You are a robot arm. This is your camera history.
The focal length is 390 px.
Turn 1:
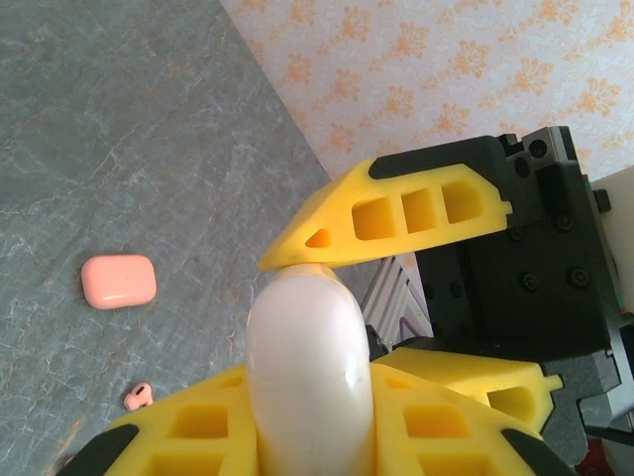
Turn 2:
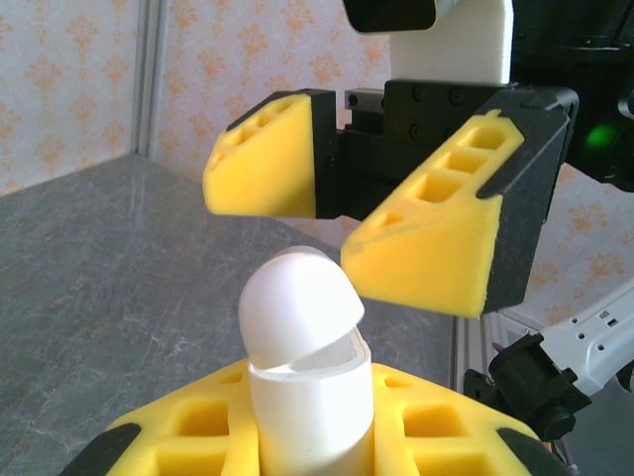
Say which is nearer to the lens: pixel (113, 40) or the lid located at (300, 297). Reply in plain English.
The lid located at (300, 297) is closer to the camera.
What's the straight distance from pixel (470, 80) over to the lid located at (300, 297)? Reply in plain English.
It's about 12.5 cm.
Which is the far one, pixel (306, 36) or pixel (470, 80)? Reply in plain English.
Pixel (306, 36) is deeper.
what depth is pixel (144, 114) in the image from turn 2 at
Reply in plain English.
Its depth is about 79.3 cm.
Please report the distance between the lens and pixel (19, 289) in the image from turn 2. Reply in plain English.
Roughly 45.3 cm from the viewpoint.
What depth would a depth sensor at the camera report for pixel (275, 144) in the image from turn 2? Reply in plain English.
I'd say 15.9 cm.
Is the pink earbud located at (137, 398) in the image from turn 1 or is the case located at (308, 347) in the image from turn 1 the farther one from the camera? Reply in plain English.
The pink earbud is deeper.
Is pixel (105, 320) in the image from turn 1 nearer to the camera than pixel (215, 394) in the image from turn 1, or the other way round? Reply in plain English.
Should be pixel (215, 394) in the image from turn 1.
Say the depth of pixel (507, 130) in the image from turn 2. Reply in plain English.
The depth is 10.6 cm.
